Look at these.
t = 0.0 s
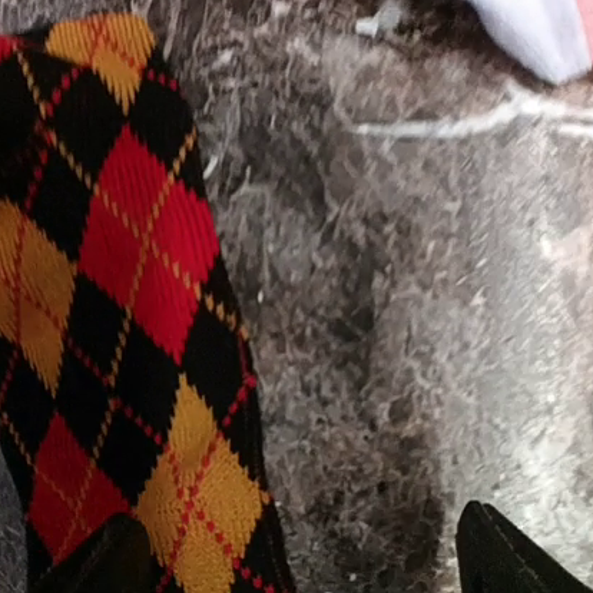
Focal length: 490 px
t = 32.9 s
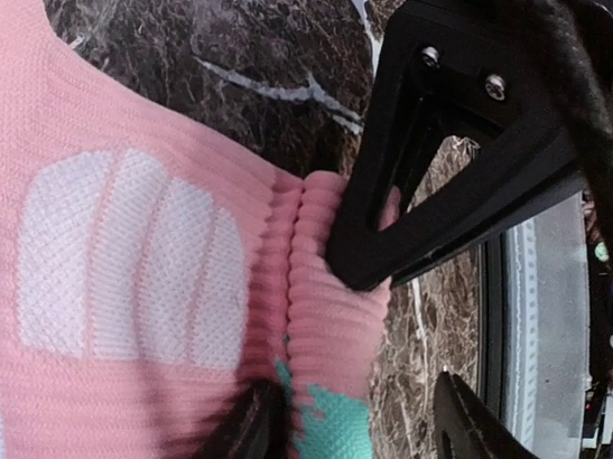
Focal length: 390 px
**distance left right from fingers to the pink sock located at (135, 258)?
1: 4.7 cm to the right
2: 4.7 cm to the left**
2

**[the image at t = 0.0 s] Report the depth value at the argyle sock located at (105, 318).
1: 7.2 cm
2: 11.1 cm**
2

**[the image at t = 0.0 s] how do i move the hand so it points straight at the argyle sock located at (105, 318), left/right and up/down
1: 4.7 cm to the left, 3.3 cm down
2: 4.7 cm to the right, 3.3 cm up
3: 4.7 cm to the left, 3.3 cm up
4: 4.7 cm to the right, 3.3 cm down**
3

